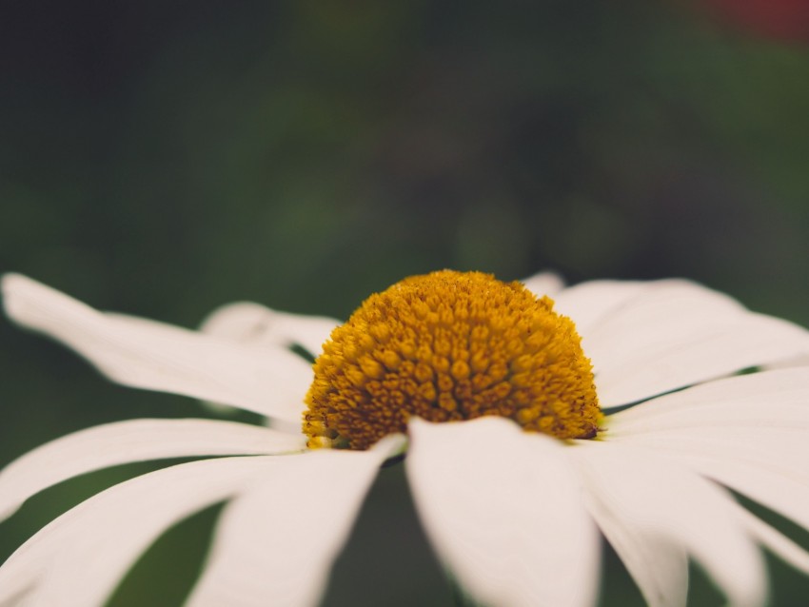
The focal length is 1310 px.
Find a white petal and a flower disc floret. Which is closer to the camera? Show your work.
White petal: pixel (268, 326), depth ≈ 11.3 cm
Flower disc floret: pixel (449, 362), depth ≈ 8.2 cm
Compare the depths: 8.2 < 11.3
Closer: flower disc floret
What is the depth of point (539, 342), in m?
0.084
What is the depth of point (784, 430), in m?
0.079
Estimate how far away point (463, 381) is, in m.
0.080
